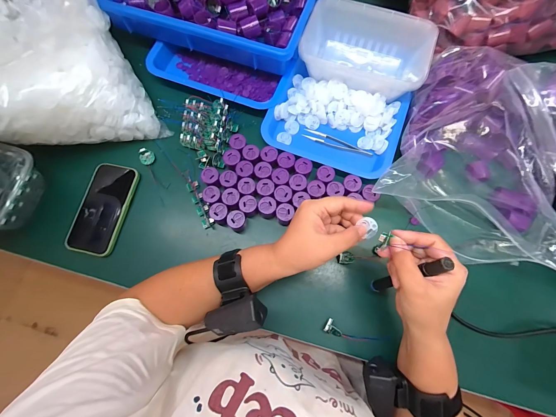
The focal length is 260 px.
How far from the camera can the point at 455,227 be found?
0.42 meters

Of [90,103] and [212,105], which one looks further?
[212,105]

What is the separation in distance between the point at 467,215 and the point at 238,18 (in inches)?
19.76

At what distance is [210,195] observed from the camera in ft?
1.37

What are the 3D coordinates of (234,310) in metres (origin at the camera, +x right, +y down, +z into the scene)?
(-0.050, 0.119, 0.305)

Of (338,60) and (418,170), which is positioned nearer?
(418,170)

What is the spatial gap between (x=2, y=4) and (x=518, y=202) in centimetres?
94.3

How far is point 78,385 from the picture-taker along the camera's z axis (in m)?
0.21

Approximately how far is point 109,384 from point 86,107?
0.37 meters

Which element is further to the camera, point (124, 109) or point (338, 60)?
point (338, 60)

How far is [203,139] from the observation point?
0.46 meters

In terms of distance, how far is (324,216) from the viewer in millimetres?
303

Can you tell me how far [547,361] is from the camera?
37.8 cm

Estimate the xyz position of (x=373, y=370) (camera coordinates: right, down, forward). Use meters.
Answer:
(0.112, 0.191, 0.310)

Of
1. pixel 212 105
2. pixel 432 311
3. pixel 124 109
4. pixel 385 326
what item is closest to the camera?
pixel 432 311

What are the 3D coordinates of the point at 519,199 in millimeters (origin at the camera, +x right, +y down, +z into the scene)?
(374, -14, 409)

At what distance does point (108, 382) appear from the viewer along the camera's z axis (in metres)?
0.22

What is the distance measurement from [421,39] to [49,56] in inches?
22.66

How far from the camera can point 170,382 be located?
283 millimetres

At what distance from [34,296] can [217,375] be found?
4.127 ft

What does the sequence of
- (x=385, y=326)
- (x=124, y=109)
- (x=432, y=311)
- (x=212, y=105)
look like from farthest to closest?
(x=212, y=105), (x=124, y=109), (x=385, y=326), (x=432, y=311)

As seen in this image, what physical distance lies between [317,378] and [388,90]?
0.47 meters

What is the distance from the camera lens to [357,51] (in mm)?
516
